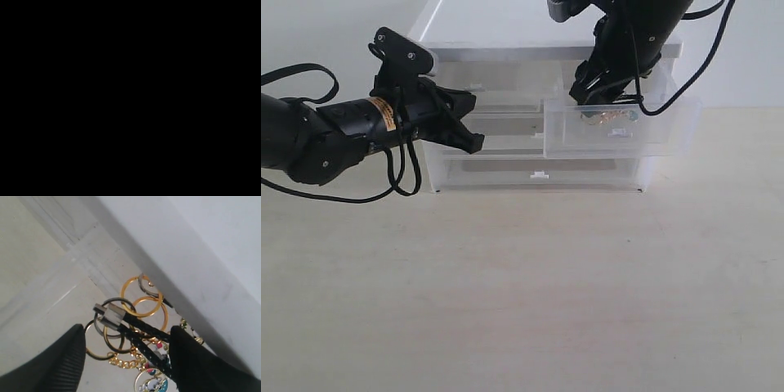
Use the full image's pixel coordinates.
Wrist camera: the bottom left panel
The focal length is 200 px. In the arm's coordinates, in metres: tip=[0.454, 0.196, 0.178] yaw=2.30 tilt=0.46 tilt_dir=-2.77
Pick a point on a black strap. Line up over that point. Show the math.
Black strap: pixel (140, 327)
Going straight down, the gripper lands at: (125, 336)
Offset right in the picture ≈ 0.010 m
Offset up in the picture ≈ 0.006 m
Picture right, in the arm's axes = (cos(yaw), sin(yaw)) = (cos(2.30), sin(2.30)) = (-0.666, 0.746)
Picture up, in the arm's axes = (-sin(yaw), cos(yaw)) = (-0.746, -0.666)
Move = offset right × picture right + offset up × picture up = 0.010 × (-0.666, 0.746) + 0.006 × (-0.746, -0.666) = (-0.011, 0.003) m
Target = tip + move = (0.454, 0.196) + (-0.011, 0.003) = (0.443, 0.199) m
Length of the move = √((-0.011)² + 0.003²) = 0.011 m
Lined up before moving (within 0.02 m)? 0.011 < 0.02, so yes
